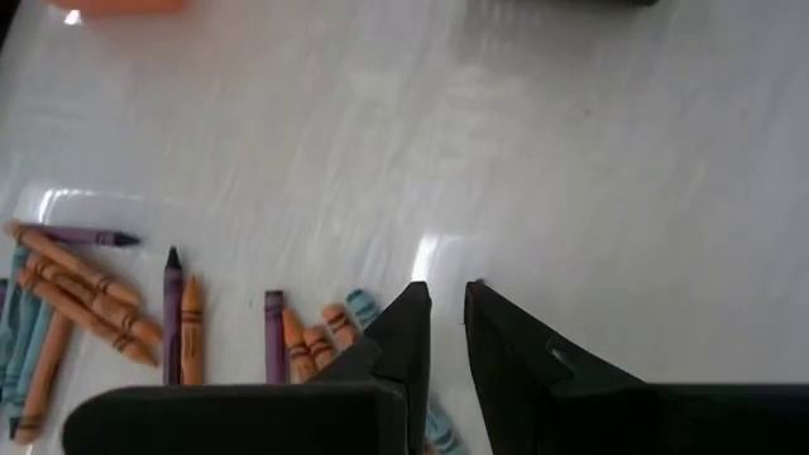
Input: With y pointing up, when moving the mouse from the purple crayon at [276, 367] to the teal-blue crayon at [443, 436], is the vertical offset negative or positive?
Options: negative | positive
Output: negative
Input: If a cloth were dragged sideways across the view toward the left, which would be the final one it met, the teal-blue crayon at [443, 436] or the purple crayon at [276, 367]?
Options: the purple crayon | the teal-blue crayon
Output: the purple crayon
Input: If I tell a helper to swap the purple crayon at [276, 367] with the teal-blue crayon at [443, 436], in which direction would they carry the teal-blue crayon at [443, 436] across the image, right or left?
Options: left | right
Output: left
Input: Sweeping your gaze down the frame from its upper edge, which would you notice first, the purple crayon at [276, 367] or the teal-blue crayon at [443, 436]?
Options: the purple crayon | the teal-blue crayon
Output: the purple crayon
